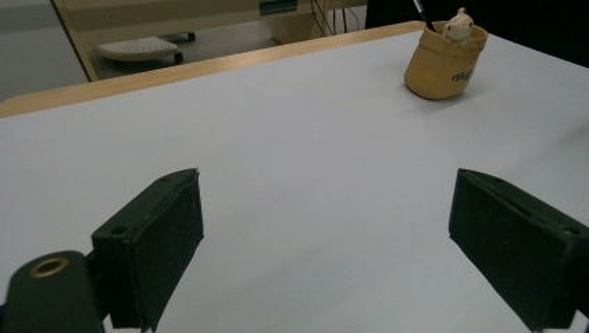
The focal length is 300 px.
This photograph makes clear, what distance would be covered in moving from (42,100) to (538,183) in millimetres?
584

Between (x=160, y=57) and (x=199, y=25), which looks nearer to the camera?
(x=199, y=25)

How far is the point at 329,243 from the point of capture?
0.228 m

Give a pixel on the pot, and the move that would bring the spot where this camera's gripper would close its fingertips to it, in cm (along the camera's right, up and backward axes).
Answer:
(446,58), offset (16.9, 13.5, -24.0)

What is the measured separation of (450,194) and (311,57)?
0.310 metres

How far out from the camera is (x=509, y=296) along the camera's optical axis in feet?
0.248

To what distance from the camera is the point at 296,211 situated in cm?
24.9

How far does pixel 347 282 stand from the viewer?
8.06 inches

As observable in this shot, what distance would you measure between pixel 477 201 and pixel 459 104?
35.0 cm

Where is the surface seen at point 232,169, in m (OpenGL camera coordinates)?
(-0.058, -0.003, -0.282)

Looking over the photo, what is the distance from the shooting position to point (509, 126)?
0.351 metres

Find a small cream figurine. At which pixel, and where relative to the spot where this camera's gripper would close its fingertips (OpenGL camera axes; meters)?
(460, 25), offset (0.169, 0.160, -0.210)

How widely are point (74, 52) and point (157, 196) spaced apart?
4.744ft

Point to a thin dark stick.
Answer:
(422, 13)

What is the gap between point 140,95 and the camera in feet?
1.236

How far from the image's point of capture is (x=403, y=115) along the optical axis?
362 millimetres

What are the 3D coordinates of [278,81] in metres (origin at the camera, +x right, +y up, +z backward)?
(-0.023, 0.117, -0.414)

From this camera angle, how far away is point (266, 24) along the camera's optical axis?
2.351m

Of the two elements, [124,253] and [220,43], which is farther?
[220,43]

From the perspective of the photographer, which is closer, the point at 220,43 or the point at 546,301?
the point at 546,301
